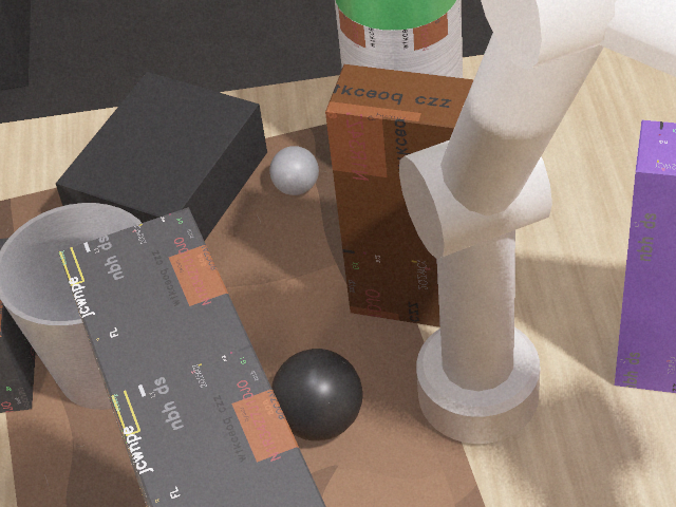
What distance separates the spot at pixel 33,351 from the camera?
35.8 inches
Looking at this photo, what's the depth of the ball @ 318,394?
32.2 inches
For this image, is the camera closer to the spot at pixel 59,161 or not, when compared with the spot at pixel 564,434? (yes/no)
no
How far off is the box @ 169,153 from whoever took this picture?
37.5 inches
